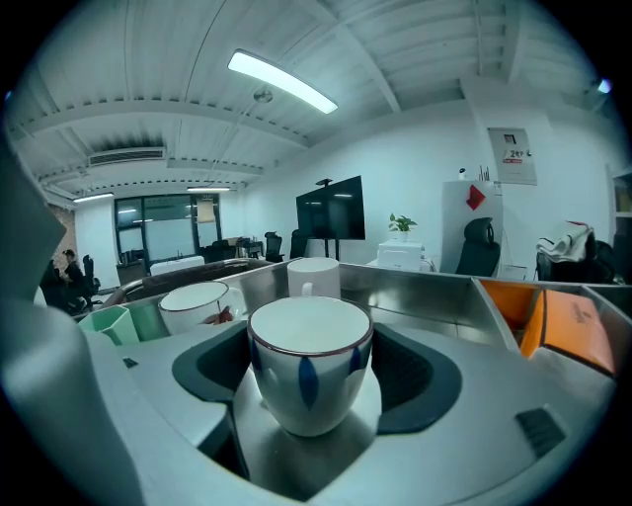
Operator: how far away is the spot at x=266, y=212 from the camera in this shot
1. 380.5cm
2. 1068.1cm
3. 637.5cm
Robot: 1. 380.5cm
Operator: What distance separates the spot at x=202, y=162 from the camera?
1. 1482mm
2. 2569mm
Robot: 2. 2569mm
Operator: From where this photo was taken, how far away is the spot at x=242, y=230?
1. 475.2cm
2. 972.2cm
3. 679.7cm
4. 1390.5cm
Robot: 1. 475.2cm
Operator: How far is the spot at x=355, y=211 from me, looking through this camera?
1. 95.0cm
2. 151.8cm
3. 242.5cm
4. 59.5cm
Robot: 2. 151.8cm
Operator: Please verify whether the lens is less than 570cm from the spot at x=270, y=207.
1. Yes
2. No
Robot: 1. Yes
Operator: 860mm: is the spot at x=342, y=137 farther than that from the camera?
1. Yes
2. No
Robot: 1. Yes
